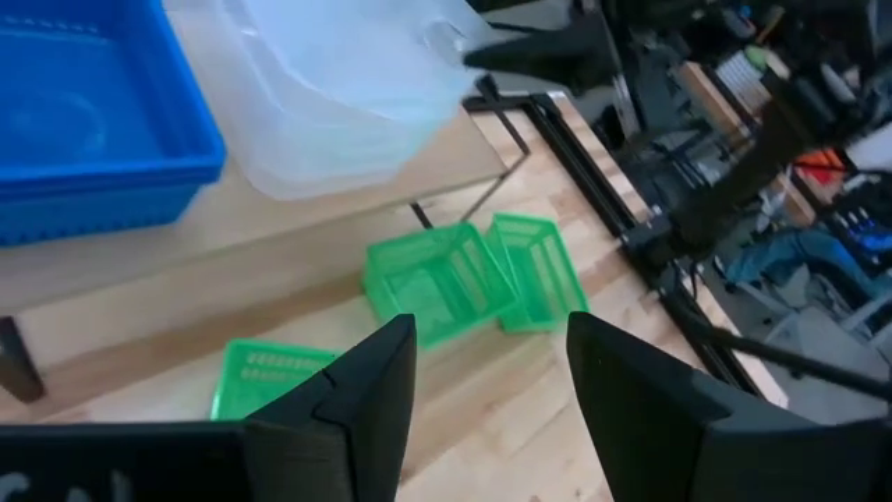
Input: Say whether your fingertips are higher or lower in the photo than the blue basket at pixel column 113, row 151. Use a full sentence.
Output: The fingertips are lower in the photo.
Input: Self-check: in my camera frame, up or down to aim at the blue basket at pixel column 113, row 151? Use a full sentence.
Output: To aim directly at the blue basket at pixel column 113, row 151, the end effector must shift, in its own camera frame, up.
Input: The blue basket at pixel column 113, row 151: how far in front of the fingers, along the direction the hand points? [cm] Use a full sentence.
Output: Depth-wise, along the approach, the blue basket at pixel column 113, row 151 lies in front of the fingers by 14.9 cm.
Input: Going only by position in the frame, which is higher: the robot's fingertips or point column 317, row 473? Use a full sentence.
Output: In the frame, the robot's fingertips appear higher than point column 317, row 473.
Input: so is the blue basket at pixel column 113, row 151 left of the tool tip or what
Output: yes
